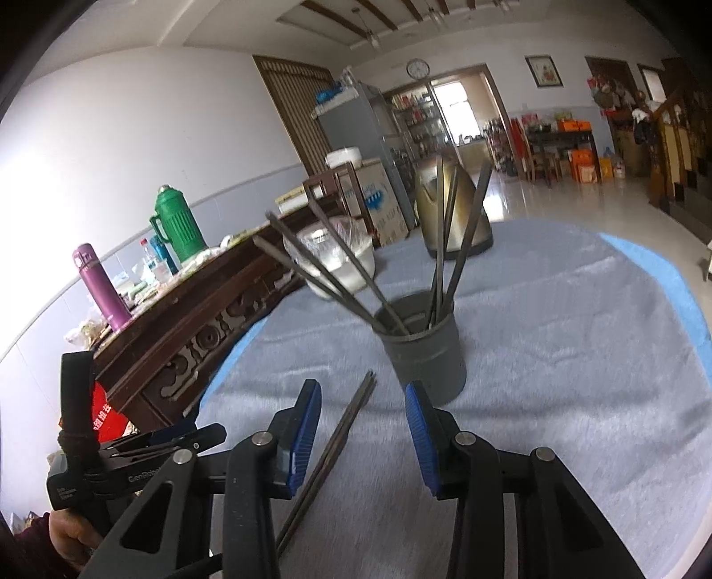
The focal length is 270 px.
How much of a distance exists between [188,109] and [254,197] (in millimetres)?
931

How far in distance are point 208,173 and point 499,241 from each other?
1840 mm

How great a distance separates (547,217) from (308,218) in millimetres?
2241

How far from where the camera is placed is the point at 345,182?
159.4 centimetres

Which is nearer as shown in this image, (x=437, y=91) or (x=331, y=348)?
(x=331, y=348)

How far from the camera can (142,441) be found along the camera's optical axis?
181mm

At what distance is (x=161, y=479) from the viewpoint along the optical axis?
54mm

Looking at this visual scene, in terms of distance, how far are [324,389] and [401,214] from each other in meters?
2.616

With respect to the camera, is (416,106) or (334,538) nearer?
(334,538)

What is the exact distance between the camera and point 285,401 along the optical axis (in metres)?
0.368

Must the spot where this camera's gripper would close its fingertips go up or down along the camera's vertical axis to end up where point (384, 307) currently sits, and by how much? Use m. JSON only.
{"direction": "up", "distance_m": 0.043}

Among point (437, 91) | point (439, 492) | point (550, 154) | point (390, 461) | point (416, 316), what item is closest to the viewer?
point (439, 492)

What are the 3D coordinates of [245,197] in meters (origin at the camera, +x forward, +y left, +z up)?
(1.788, 0.849, 0.869)

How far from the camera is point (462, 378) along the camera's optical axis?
27.1cm

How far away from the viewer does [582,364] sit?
0.711ft

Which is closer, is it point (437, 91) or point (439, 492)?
point (439, 492)

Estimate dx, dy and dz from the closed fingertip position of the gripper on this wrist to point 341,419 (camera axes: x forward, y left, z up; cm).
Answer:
(16.8, 2.1, -8.4)

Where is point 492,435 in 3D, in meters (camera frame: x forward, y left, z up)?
(0.210, -0.121, -0.110)

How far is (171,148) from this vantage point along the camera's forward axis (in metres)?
1.212

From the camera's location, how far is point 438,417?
92 millimetres

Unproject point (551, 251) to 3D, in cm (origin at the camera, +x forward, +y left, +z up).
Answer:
(41.5, -36.2, 11.8)

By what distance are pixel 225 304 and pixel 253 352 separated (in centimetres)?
16.2

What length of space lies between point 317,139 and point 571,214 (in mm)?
2691

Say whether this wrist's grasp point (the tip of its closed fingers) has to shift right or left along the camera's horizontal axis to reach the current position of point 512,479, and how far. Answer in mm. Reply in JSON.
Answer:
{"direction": "right", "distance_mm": 45}

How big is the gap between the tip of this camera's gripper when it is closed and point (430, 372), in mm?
135

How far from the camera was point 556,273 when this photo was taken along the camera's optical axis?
0.358m

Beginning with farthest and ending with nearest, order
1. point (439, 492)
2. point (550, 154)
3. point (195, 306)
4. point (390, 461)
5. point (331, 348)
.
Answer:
point (550, 154) > point (195, 306) > point (331, 348) > point (390, 461) > point (439, 492)
